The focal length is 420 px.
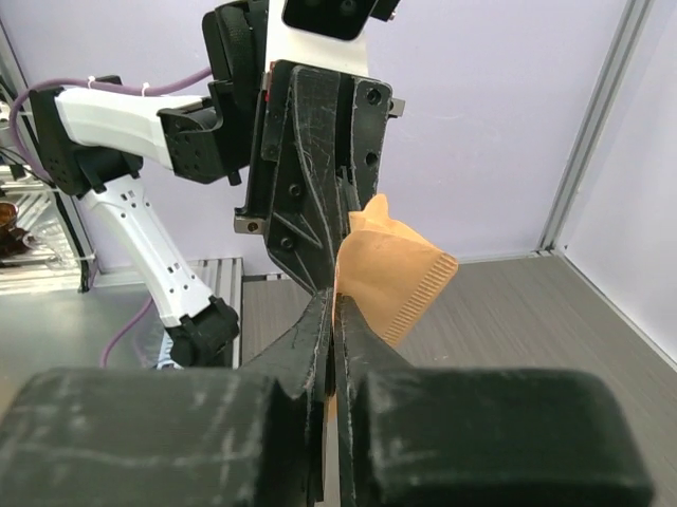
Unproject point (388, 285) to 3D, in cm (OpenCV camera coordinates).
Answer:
(1.8, 1.2, 15.8)

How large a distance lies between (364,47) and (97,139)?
0.328 m

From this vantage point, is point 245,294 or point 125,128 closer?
point 125,128

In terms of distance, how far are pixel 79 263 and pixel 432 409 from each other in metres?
0.927

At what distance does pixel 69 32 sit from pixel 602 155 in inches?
37.65

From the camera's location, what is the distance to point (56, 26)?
58.6 centimetres

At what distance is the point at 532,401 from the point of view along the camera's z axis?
0.033m

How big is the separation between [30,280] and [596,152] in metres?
1.168

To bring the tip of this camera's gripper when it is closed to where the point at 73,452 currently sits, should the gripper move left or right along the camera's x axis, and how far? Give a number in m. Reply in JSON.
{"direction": "left", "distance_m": 0.017}

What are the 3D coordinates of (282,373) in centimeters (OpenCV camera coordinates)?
(-1.1, 2.3, 7.7)

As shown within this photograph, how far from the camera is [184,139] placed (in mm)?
328

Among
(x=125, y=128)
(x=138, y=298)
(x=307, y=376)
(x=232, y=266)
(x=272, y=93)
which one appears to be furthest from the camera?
(x=232, y=266)

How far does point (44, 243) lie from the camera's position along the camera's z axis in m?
0.887

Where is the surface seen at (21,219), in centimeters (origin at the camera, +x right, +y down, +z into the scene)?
(-73.4, -7.8, 94.5)

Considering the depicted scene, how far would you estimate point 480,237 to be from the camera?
96.8 cm

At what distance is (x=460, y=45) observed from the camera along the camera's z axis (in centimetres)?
70.8

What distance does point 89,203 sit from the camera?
49.0cm

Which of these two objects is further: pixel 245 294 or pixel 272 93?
pixel 245 294

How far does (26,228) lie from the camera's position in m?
0.915

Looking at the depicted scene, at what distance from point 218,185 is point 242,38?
552 mm

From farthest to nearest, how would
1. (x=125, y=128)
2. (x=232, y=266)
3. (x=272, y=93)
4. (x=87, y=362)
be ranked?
1. (x=232, y=266)
2. (x=87, y=362)
3. (x=125, y=128)
4. (x=272, y=93)

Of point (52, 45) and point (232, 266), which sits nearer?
point (52, 45)

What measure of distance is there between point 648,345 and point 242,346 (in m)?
0.706

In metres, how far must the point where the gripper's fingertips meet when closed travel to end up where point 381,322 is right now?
0.025

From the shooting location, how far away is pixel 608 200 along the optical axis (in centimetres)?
82.2

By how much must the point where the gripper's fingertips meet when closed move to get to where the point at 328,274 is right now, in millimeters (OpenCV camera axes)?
(-3, -8, 45)

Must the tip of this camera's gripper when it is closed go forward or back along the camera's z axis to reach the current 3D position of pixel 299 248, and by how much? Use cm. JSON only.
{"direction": "forward", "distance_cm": 7.2}
